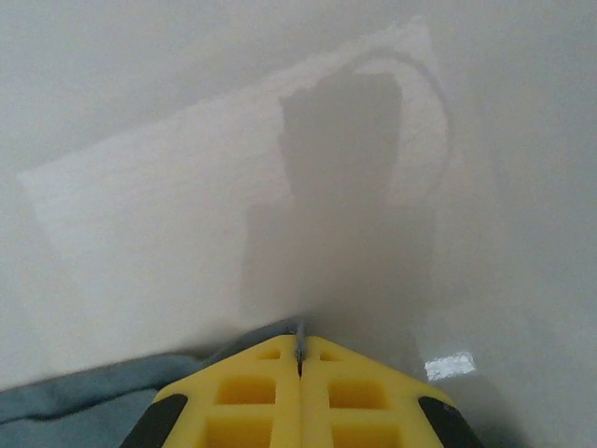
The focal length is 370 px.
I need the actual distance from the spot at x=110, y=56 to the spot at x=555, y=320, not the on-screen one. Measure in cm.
13.2 centimeters
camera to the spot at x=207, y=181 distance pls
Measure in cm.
9.5 centimeters
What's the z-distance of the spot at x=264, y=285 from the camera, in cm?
10.1 centimeters
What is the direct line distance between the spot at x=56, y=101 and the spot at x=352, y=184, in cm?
7.8 centimeters
